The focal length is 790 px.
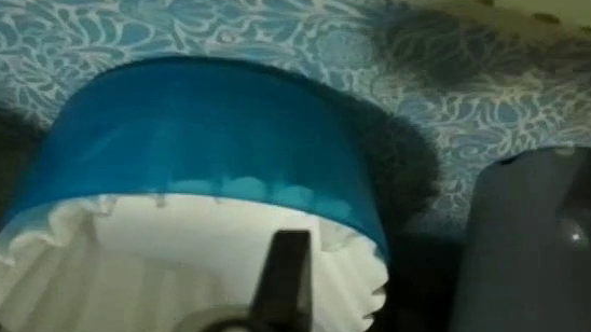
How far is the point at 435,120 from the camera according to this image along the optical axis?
0.859ft

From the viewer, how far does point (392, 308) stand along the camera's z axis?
1.433 feet

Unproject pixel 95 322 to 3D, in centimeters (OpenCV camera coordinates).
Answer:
(-6.9, 5.5, 28.4)

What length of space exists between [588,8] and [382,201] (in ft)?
0.453

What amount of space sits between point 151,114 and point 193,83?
0.052ft

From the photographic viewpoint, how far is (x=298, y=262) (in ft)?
0.463

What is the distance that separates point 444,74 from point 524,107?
3.4cm

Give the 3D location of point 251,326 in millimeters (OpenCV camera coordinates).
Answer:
(-6, 24, 119)

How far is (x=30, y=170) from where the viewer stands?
0.771 ft

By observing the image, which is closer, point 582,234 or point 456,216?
point 582,234

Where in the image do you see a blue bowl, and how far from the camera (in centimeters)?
[204, 130], 21.8 centimeters

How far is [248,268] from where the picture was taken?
0.300 m

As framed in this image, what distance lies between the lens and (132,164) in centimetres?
21.2

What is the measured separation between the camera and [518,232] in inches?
10.34

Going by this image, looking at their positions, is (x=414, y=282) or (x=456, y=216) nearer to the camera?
(x=456, y=216)

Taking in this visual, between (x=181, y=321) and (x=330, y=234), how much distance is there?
0.275 feet

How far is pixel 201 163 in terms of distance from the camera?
21.1 centimetres

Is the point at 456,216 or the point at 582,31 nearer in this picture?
the point at 582,31
